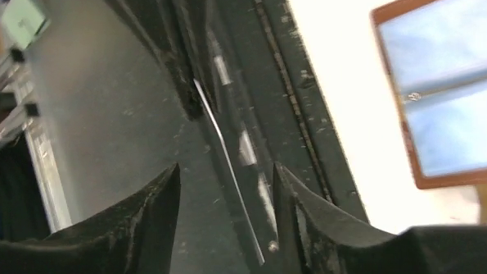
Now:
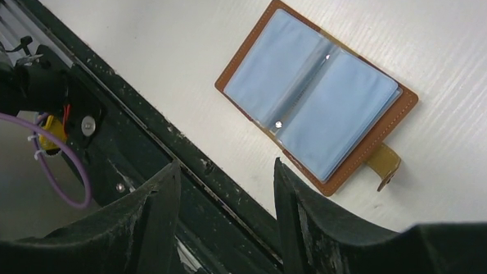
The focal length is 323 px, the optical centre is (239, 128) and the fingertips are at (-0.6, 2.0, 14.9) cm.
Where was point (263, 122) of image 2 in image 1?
[399, 84]
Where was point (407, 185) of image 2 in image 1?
out of view
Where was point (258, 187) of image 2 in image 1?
[352, 129]
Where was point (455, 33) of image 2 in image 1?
out of view
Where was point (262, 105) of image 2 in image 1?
[412, 67]
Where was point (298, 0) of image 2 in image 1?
out of view
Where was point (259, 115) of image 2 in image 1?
[402, 72]
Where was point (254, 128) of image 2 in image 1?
[383, 79]
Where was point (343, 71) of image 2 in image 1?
out of view
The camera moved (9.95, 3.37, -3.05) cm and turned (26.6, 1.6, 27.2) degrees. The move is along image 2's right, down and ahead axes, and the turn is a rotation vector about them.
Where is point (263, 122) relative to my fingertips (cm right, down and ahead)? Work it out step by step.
In image 1: (399, 84)
Lens distortion: small
With the camera's turn undone = (399, 84) rotated by (-26.6, -1.6, -27.2) degrees = (385, 164)
Parallax in x = 385 - 263 = 122 px
Pixels from centre = 385 - 239 = 146 px
Depth = (focal length * move right - pixels from centre * move ahead) / parallax = (323 * 9.95 - 146 * (-3.05)) / 122 = (3213.85 - (-445.3)) / 122 = 3659.15 / 122 = 30.0 cm
Right of the camera = (x - centre x) * depth / focal length = (263 - 239) * 30.0 / 323 = 2.2 cm
Down from the camera = (y - centre y) * depth / focal length = (122 - 128) * 30.0 / 323 = -0.6 cm
Offset = (right, down, depth) - fingertips = (2.2, -0.6, 30.0) - (-0.6, 2.0, 14.9) = (2.8, -2.6, 15.1) cm
Between the fingers? no
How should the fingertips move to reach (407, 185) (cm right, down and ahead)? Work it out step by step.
In image 1: out of view, so can't triangulate
Estimated depth: about 24.2 cm
Right of the camera = (x - centre x) * depth / focal length = (407 - 239) * 24.2 / 323 = 12.6 cm
Down from the camera = (y - centre y) * depth / focal length = (185 - 128) * 24.2 / 323 = 4.3 cm
Offset = (right, down, depth) - fingertips = (12.6, 4.3, 24.2) - (-0.6, 2.0, 14.9) = (13.2, 2.3, 9.3) cm
Between the fingers? no
